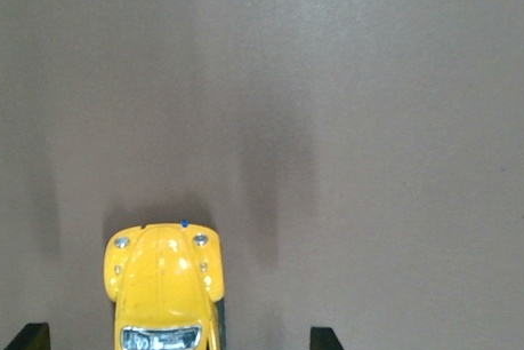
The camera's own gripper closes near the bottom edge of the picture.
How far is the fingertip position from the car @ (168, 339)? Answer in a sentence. Distance from the claw tips to the car @ (168, 339) is estimated at 0.6 cm.
